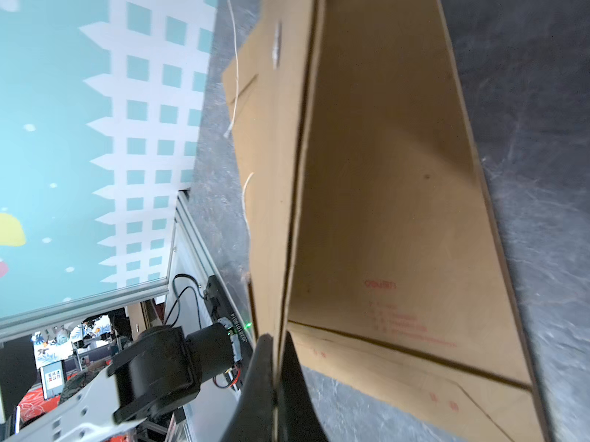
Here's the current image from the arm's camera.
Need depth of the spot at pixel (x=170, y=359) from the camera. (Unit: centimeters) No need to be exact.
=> ~28cm
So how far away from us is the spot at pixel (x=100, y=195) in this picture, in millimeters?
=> ~424mm
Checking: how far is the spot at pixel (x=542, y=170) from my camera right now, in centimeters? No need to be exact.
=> ~12cm
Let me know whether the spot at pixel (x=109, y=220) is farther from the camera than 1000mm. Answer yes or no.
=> no
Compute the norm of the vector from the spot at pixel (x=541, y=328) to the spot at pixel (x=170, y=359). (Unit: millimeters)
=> ~323mm
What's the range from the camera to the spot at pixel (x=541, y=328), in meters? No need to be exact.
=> ~0.13m
